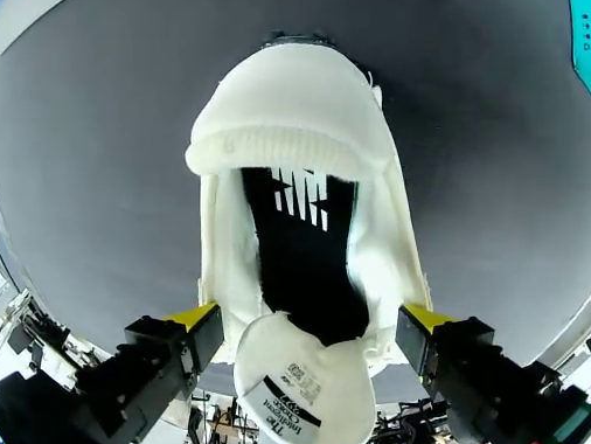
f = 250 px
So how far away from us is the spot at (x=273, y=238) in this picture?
0.147 m

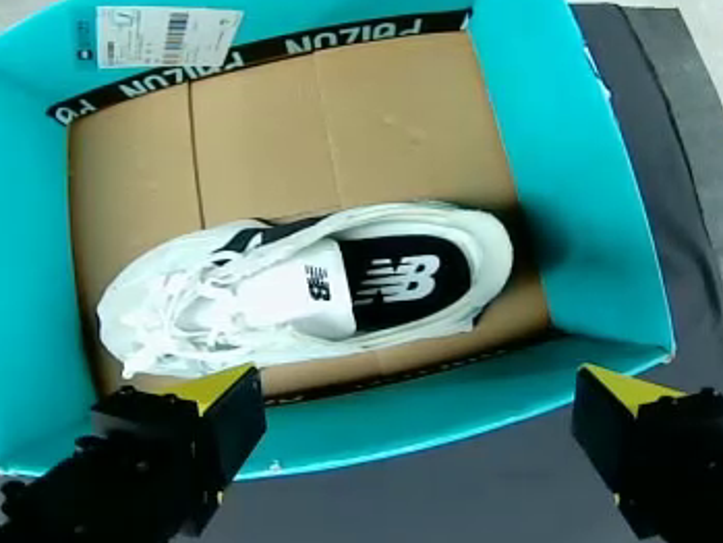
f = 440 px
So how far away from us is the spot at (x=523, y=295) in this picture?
0.319 m

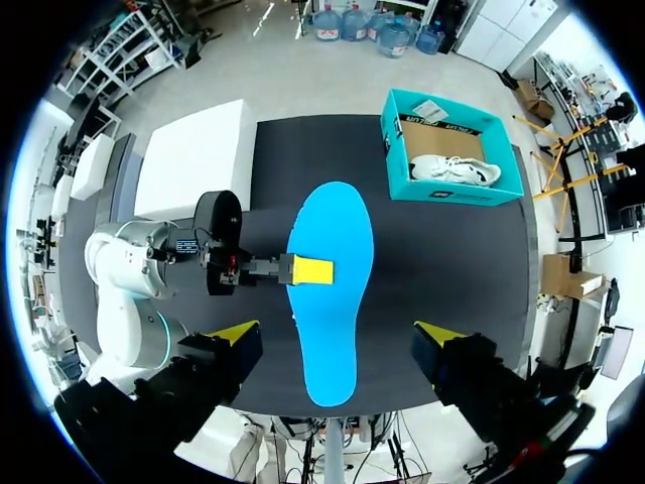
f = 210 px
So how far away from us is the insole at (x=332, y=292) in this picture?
0.202 m

